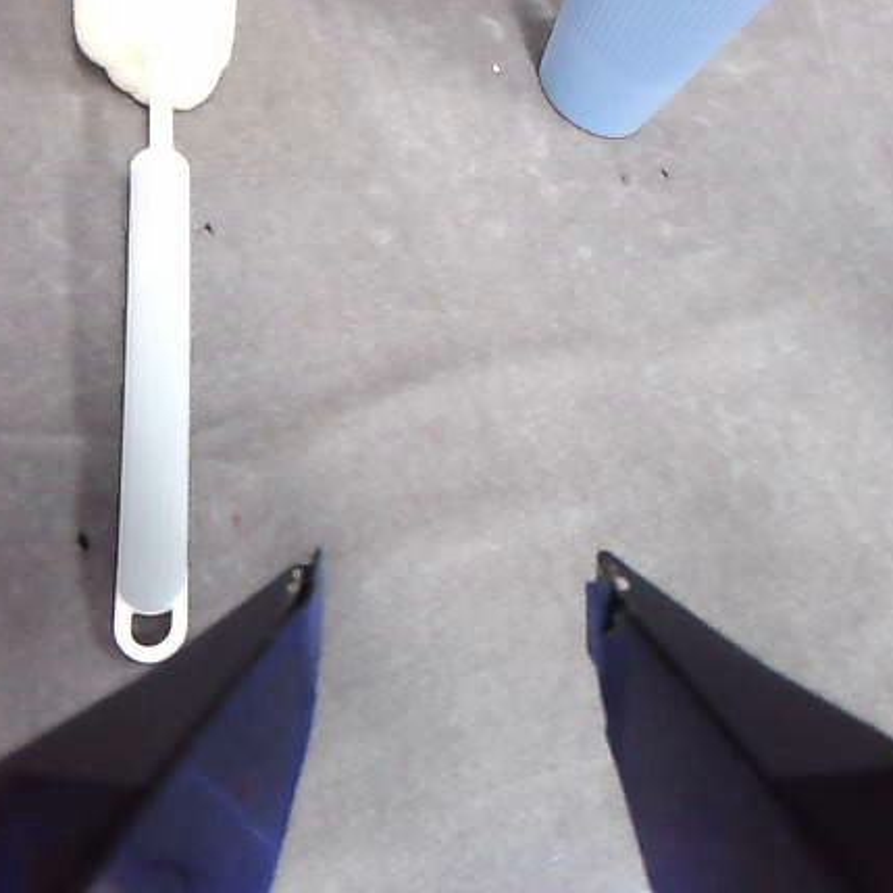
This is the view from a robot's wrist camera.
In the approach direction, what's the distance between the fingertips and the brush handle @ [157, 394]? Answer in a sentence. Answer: Moving straight along its axis, the tool tip reaches the level of the brush handle @ [157, 394] after 151 millimetres.
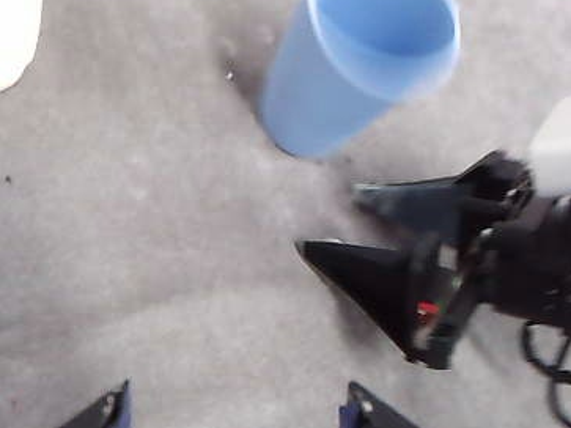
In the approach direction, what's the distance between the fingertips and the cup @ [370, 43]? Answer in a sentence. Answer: Moving straight along its axis, the tool tip reaches the level of the cup @ [370, 43] after 298 millimetres.
